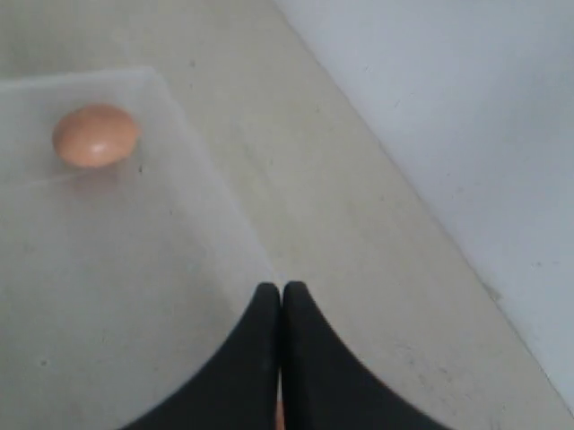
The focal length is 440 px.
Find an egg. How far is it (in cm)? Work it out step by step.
Location: (96, 135)
Endpoints: (55, 149), (137, 122)
Size in the image = √((137 − 55)² + (149 − 122)²) = 86 px
Actual size ≈ 5.8 cm
Distance from the camera = focal length × actual size / size in the image = 440 × 5.8 / 86 = 29.7 cm
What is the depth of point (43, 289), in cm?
27.7
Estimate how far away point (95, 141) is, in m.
0.295
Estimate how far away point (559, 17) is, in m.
0.329
